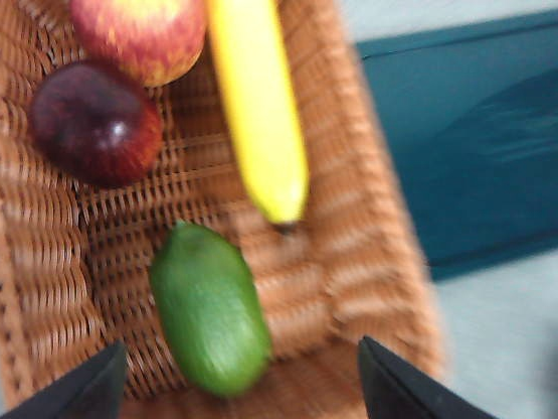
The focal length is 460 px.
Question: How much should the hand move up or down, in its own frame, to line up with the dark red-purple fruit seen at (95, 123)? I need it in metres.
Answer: 0.048 metres up

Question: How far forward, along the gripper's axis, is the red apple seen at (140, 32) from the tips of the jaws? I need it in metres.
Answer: 0.139 metres

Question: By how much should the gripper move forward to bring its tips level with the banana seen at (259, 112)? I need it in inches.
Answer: 5.8 inches

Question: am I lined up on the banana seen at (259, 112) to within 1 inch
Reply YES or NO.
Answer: NO

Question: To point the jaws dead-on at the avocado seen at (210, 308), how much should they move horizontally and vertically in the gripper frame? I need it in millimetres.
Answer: 16 millimetres left, 31 millimetres down

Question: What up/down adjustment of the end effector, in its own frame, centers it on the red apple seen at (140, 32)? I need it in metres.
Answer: 0.088 metres up

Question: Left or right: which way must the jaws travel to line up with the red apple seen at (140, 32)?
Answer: Left

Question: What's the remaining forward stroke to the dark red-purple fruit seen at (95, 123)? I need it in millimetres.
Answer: 114 millimetres

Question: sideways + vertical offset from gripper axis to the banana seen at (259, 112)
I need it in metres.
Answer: 0.008 metres right, 0.051 metres up

